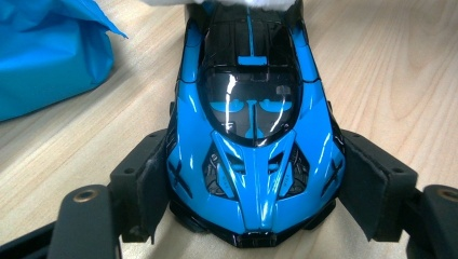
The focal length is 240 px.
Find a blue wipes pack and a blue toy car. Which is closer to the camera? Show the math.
Blue wipes pack: pixel (56, 53), depth ≈ 10.4 cm
Blue toy car: pixel (255, 142), depth ≈ 8.0 cm
Comparison: 8.0 < 10.4
Closer: blue toy car
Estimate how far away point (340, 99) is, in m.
0.128
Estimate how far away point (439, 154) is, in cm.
11.2
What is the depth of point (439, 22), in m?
0.163
